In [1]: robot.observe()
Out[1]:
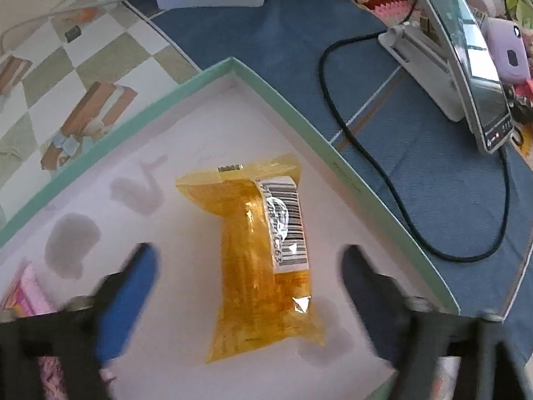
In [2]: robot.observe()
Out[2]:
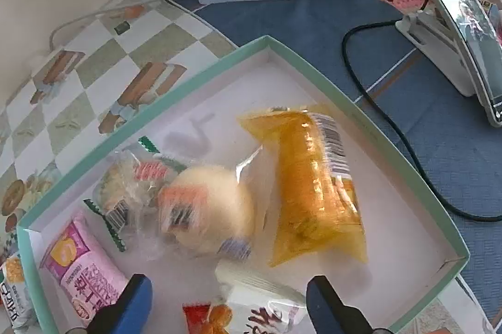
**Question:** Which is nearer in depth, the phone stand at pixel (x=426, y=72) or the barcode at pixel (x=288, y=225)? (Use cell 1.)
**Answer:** the barcode

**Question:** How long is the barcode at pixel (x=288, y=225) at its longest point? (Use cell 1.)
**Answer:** 4.6 centimeters

